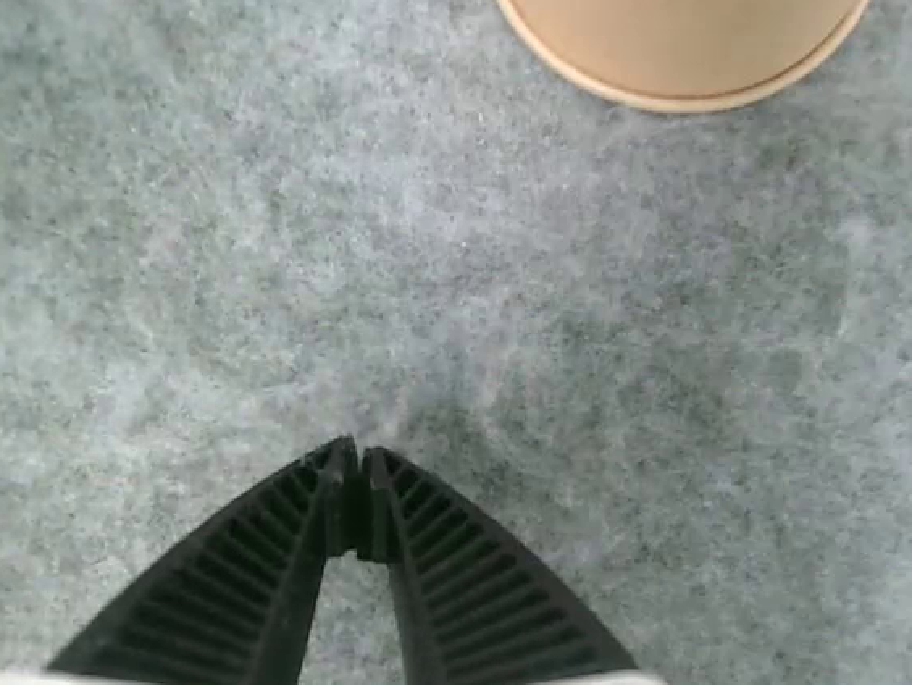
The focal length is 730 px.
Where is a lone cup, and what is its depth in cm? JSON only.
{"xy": [686, 25], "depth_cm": 13.0}
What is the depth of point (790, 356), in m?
0.14
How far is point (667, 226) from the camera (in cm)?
13.9
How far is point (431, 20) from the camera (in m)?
0.14
